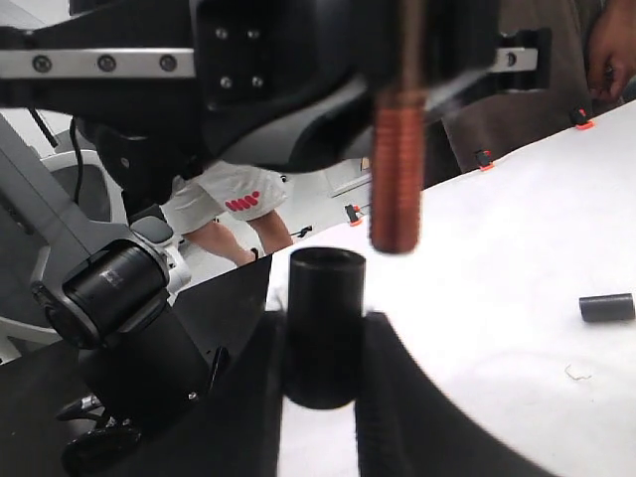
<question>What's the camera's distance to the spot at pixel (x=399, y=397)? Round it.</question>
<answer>roughly 3 in</answer>
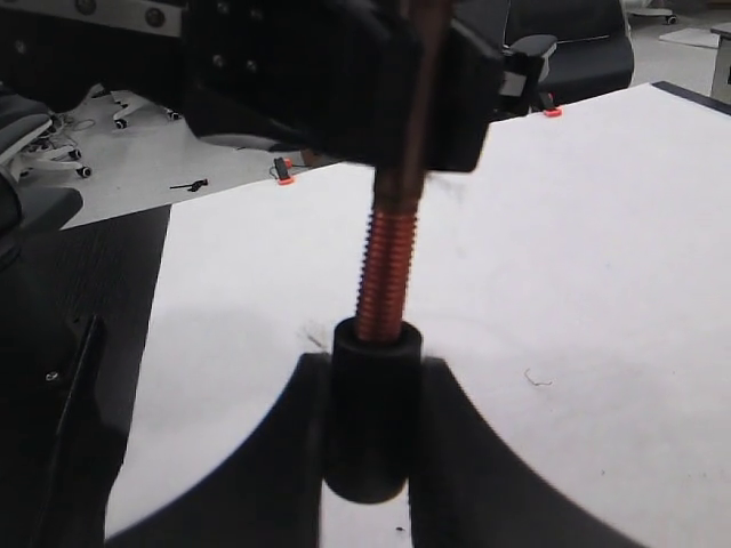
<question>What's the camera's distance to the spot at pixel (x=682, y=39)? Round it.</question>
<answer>roughly 114 in</answer>
